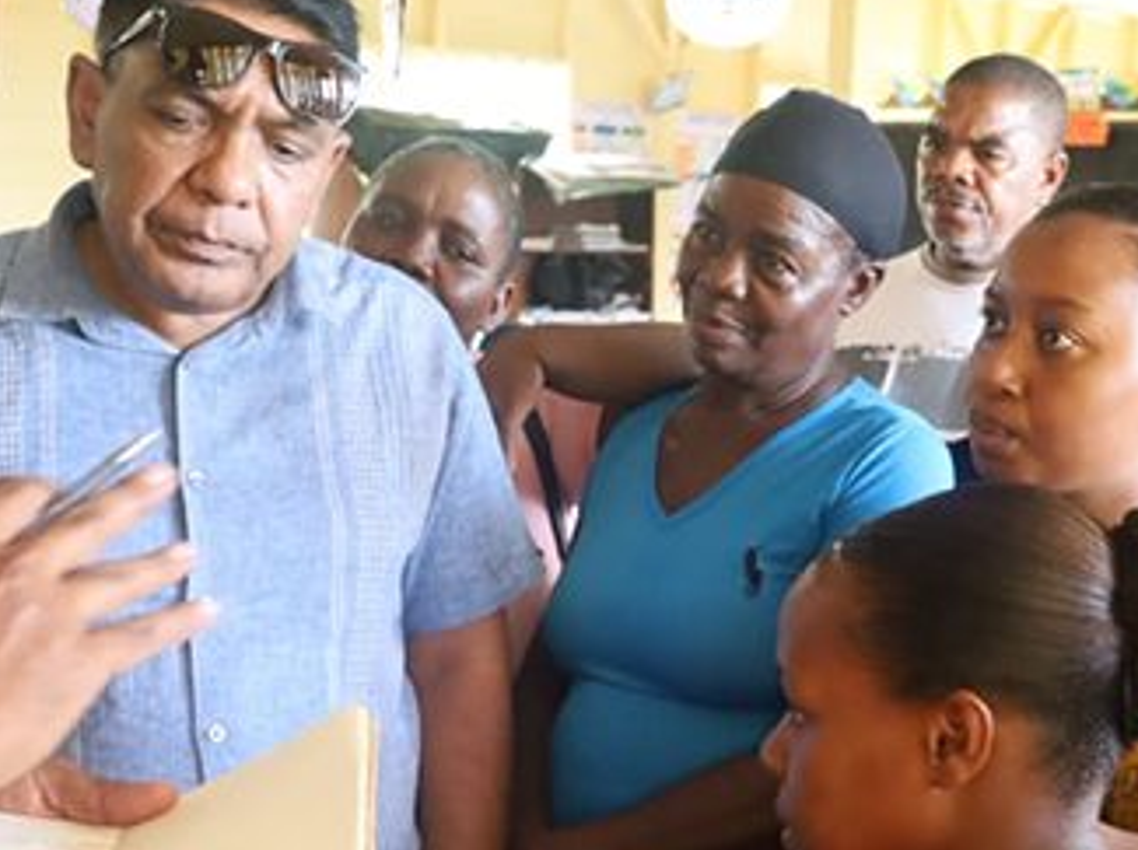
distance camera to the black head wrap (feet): 5.4
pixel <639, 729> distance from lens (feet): 5.1
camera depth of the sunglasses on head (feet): 4.2
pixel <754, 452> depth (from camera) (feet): 5.1
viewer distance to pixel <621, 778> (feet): 5.1
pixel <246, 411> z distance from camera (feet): 4.3
